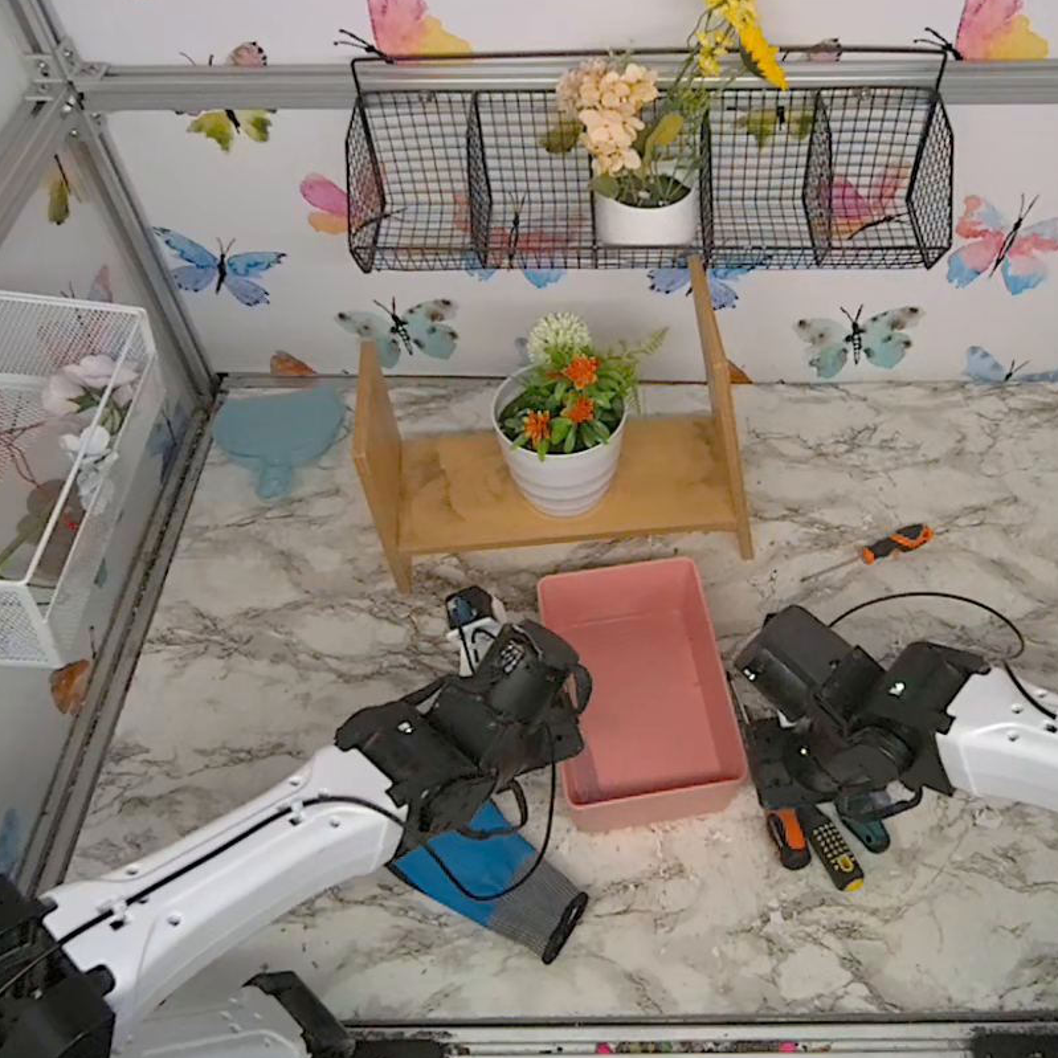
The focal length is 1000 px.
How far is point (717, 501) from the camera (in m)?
1.024
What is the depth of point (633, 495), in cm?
102.8
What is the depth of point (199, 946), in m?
0.468
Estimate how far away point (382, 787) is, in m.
0.562
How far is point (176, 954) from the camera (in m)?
0.454
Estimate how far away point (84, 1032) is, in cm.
40.1
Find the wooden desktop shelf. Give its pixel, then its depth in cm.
(438, 490), 103.5 cm
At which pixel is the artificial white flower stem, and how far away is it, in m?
(82, 393), 0.782 m
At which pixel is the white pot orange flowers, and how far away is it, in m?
(562, 415), 0.901 m
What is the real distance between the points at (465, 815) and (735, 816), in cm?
35.5
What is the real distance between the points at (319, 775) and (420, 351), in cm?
76.3
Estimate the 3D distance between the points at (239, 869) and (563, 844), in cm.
42.8
